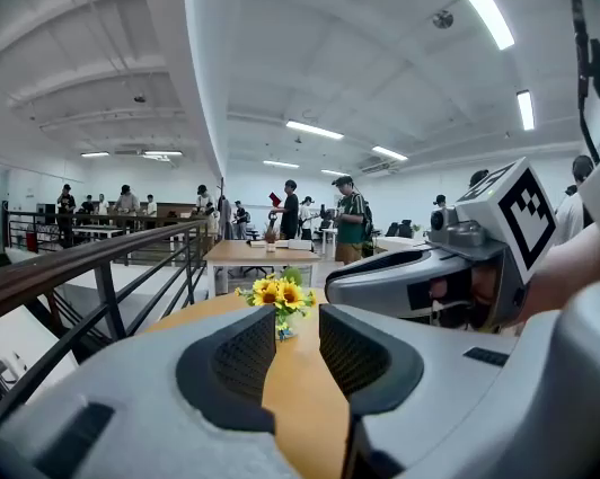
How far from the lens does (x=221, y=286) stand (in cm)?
235.5

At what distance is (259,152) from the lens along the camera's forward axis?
16.797ft

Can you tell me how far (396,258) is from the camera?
0.518 feet

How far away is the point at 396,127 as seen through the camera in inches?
132.29

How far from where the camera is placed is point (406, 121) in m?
3.02

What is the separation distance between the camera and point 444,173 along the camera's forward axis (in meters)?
4.14

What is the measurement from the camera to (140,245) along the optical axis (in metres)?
0.66

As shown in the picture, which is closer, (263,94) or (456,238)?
(456,238)

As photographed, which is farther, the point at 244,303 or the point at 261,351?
the point at 244,303

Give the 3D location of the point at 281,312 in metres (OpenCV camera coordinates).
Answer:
(-0.048, 0.193, 0.432)

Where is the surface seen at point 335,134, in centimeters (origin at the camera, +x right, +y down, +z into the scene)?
(72.4, -210.0, 301.1)

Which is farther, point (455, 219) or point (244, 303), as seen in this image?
point (244, 303)

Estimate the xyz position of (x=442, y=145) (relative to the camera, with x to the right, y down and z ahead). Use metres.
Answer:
(3.958, -2.482, 3.455)

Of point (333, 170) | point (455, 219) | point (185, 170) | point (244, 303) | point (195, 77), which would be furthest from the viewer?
point (333, 170)

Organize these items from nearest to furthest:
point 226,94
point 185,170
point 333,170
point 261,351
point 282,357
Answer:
point 261,351 < point 282,357 < point 226,94 < point 185,170 < point 333,170

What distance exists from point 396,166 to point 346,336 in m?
6.44

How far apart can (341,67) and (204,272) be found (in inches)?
159.17

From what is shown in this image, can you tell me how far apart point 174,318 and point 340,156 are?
607.9cm

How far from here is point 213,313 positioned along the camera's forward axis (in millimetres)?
554

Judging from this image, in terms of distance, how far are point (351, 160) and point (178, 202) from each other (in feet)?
20.16

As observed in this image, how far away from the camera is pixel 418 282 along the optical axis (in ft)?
0.31

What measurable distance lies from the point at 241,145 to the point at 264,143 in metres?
0.75

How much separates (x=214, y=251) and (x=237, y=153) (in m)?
4.76
